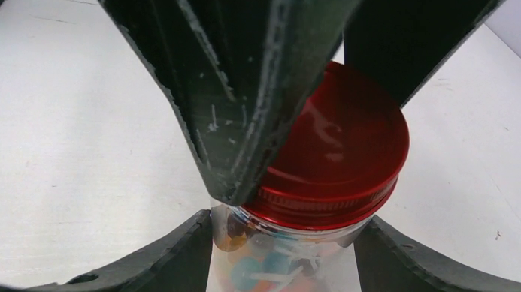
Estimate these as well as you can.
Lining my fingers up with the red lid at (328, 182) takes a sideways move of 1 centimeter to the right.
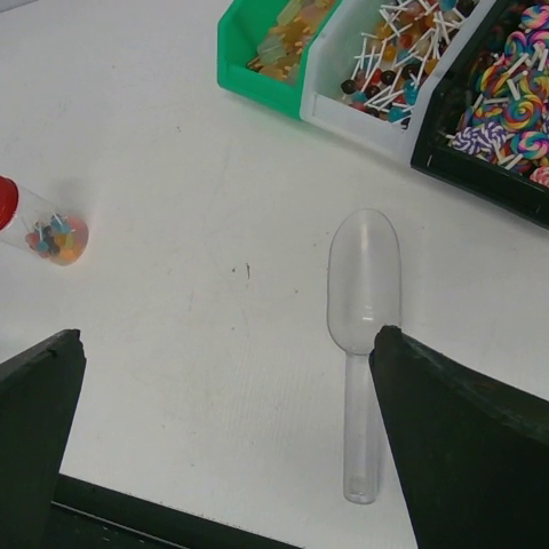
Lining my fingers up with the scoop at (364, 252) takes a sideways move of 11 centimeters to the right.
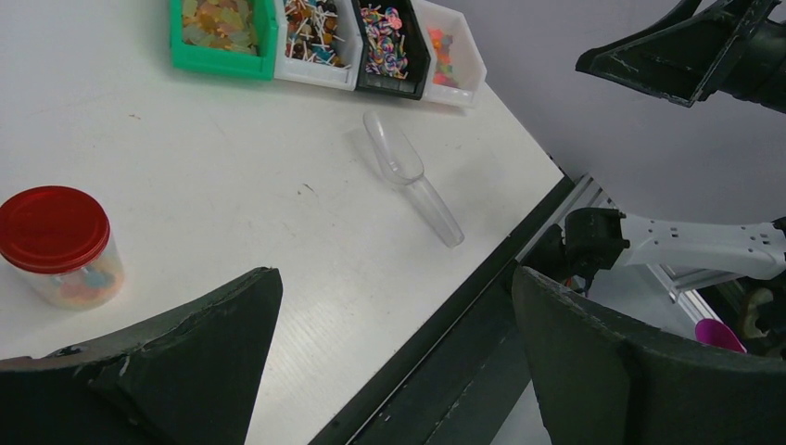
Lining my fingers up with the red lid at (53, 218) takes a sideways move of 24 centimeters to the left.
